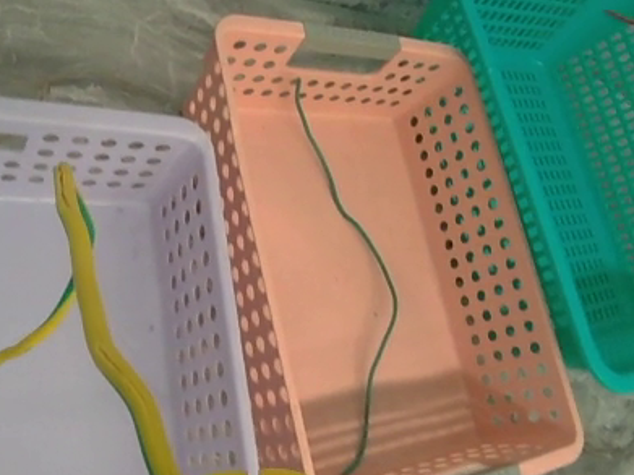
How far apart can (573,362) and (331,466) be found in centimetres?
17.0

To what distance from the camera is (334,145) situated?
49.8cm

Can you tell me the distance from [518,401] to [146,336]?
26.0cm

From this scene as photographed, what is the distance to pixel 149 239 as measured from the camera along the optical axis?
38.8cm

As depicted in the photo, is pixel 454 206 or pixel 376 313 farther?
pixel 454 206

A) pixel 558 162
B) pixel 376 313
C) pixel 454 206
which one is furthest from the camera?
pixel 558 162

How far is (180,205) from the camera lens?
1.169 ft

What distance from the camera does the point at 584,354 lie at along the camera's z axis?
41.5 cm

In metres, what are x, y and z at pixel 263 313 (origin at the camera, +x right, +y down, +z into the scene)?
(-0.029, 0.040, 0.334)

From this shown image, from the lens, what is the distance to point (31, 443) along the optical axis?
0.314 meters

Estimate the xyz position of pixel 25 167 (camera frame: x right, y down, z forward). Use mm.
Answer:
(-157, -38, 329)

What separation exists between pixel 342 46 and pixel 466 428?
285 mm

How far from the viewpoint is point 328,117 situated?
505mm

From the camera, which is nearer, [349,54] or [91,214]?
[91,214]

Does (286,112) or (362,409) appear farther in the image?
(286,112)

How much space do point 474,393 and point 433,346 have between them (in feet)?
0.148

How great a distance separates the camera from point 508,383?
1.505 feet

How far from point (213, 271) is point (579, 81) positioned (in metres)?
0.488

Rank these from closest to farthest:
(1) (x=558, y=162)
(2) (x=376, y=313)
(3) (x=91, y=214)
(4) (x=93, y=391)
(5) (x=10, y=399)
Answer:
1. (5) (x=10, y=399)
2. (4) (x=93, y=391)
3. (3) (x=91, y=214)
4. (2) (x=376, y=313)
5. (1) (x=558, y=162)

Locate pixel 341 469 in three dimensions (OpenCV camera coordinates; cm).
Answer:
(1.5, 15.0, 40.8)

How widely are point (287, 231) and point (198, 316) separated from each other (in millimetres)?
123

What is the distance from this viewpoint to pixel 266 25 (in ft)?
1.284

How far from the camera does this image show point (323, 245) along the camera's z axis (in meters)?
0.459
